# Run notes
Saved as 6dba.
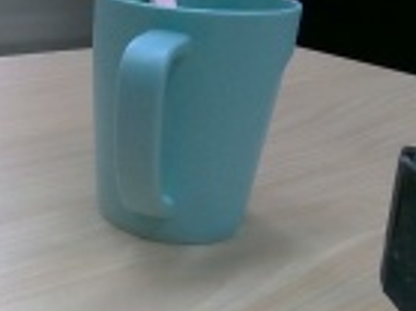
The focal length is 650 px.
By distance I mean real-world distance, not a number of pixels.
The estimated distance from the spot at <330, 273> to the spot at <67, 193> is 12.5cm.
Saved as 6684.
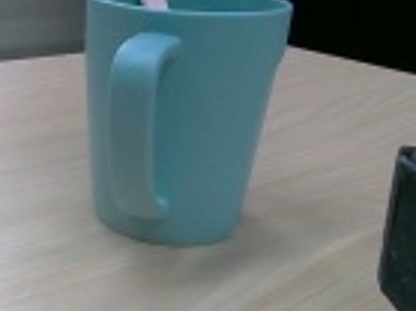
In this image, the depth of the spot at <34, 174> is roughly 33.4cm.
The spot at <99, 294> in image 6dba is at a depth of 23.7cm.
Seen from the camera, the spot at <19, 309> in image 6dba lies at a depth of 21.9cm.
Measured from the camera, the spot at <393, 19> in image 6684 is 113.6cm away.
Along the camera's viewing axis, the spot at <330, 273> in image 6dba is 27.8cm out.
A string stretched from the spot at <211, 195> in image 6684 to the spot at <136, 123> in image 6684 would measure 6.3cm.
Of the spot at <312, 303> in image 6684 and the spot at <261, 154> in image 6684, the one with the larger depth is the spot at <261, 154> in image 6684.
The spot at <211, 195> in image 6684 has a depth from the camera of 27.5cm.
